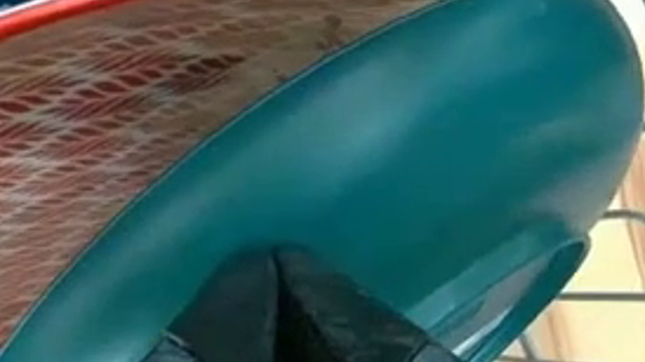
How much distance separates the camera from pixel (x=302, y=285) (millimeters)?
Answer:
90 millimeters.
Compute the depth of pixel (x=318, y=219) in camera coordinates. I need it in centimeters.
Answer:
10.3 centimeters.
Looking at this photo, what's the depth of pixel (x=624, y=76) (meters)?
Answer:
0.130 meters.
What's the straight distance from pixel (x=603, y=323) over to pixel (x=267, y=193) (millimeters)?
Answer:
300 millimeters.
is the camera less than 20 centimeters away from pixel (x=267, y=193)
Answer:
Yes.
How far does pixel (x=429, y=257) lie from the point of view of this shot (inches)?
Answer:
4.5 inches.
